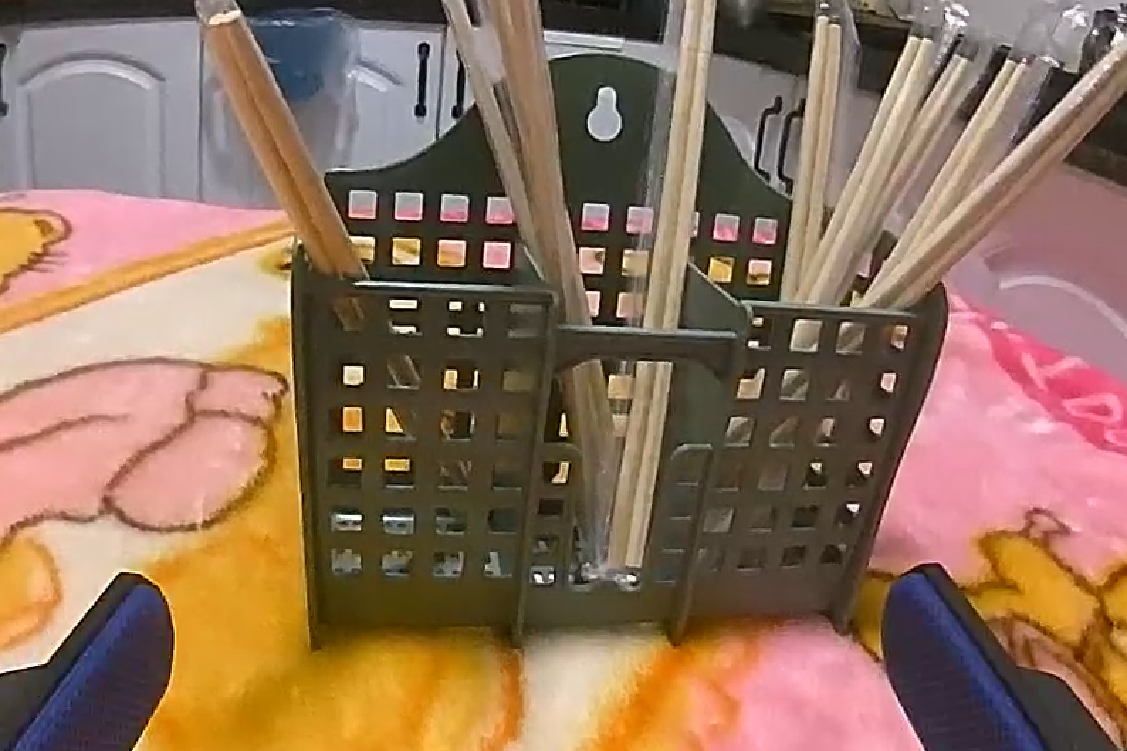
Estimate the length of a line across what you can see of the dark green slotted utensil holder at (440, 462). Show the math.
Real span ≈ 17.7 cm
Edges: (615, 55), (625, 625)
Span in the image = sqrt((625 - 615)^2 + (625 - 55)^2) = 570 px
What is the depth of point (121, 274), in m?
0.501
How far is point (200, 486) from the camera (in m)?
0.306
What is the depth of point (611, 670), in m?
0.239
